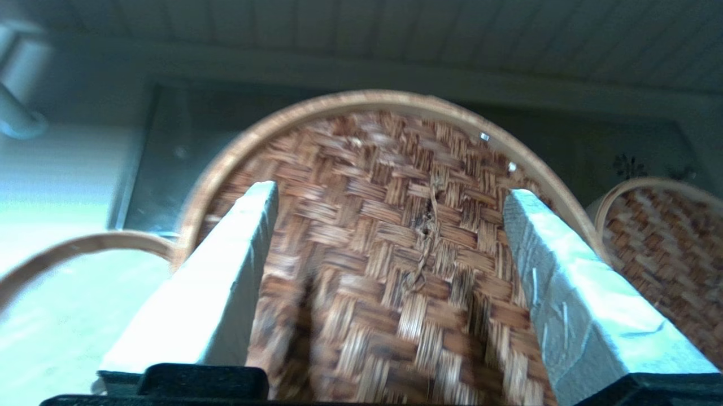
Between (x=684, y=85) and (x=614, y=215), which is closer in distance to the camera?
(x=614, y=215)

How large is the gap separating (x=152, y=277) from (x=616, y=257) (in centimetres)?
53.9

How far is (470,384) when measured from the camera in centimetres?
19.5

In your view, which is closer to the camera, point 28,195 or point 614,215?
point 614,215

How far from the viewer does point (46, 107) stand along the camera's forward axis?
62.2cm

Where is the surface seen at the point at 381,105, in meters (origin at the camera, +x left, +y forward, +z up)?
(-0.015, 0.285, 0.081)

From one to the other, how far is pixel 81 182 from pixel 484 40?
712 millimetres

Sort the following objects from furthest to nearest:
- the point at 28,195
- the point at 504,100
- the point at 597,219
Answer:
the point at 504,100 > the point at 28,195 > the point at 597,219

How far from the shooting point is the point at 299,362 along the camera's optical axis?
0.186m

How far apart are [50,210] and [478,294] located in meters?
0.621

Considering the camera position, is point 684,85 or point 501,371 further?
point 684,85

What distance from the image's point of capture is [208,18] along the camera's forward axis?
2.002 feet

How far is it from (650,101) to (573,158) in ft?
0.912

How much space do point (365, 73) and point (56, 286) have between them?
0.571 m

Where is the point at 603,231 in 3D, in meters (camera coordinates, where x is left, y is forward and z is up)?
(-0.247, 0.373, -0.023)

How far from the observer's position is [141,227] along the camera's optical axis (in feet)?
1.794

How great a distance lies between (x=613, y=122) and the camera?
2.402 ft

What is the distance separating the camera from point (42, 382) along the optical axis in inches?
16.04

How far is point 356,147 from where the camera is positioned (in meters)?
0.261

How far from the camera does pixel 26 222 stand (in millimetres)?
524

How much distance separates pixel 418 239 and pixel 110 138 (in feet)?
2.020

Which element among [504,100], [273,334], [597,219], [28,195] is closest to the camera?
[273,334]

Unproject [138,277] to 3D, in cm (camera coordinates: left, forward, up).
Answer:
(29.0, 47.3, -8.9)
